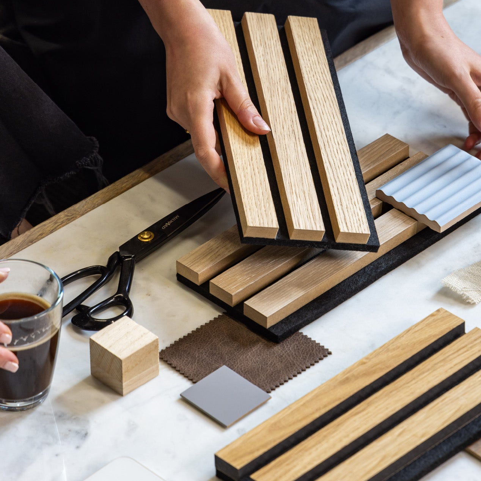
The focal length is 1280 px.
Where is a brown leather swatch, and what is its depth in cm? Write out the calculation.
Location: (242, 353)
Opposite edges: (162, 349), (330, 353)
Apparent span = sqrt((330 - 162)^2 + (353 - 349)^2) = 168 px
Actual span ≈ 13.1 cm
Depth = focal length * actual span / apparent span = 1280 * 13.1 / 168 = 99.8 cm
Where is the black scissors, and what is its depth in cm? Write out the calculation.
Location: (129, 261)
Opposite edges: (71, 320), (222, 189)
Apparent span = sqrt((222 - 71)^2 + (320 - 189)^2) = 200 px
Actual span ≈ 16.6 cm
Depth = focal length * actual span / apparent span = 1280 * 16.6 / 200 = 106.2 cm
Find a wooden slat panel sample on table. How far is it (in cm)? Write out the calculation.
Location: (231, 242)
Opposite edges: (179, 273), (406, 144)
Apparent span = sqrt((406 - 179)^2 + (273 - 144)^2) = 261 px
Actual span ≈ 21.6 cm
Depth = focal length * actual span / apparent span = 1280 * 21.6 / 261 = 105.9 cm
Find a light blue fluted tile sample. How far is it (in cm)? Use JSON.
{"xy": [445, 187], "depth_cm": 110.6}
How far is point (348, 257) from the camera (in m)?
1.052
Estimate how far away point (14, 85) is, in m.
1.165
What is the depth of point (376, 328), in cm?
102.2
